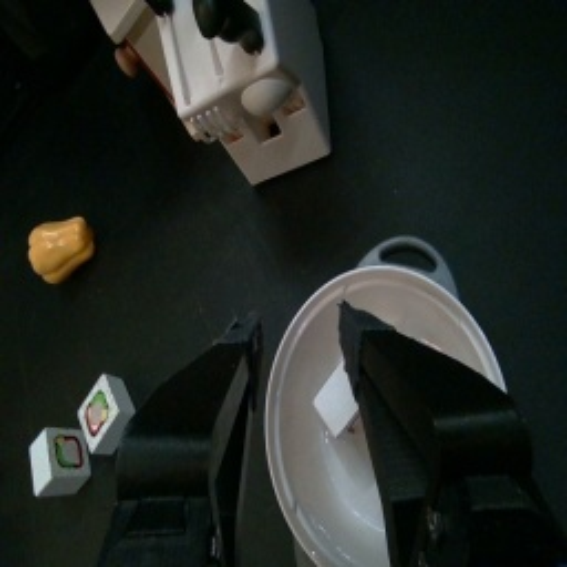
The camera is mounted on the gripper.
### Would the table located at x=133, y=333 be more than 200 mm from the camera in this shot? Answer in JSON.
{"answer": true}

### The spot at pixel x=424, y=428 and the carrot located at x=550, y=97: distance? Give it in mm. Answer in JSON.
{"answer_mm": null}

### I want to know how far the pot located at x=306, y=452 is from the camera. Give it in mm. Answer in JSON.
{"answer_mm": 194}

